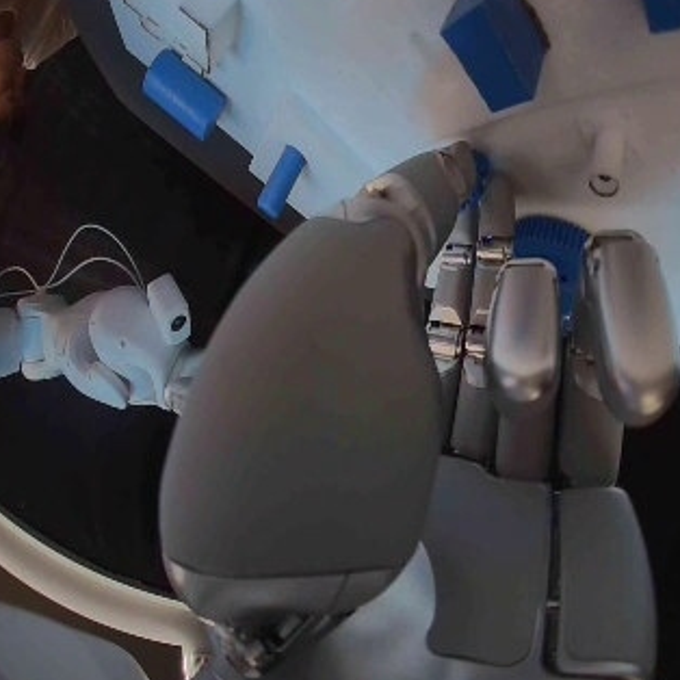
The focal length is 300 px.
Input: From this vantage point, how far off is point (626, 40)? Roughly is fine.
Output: Approx. 0.03 m.
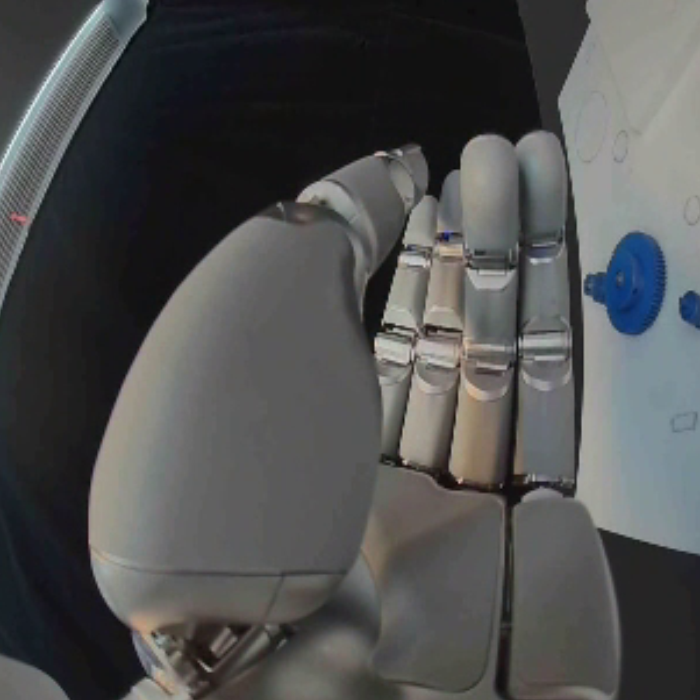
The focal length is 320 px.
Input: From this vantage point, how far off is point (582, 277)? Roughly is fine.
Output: Approx. 0.27 m.
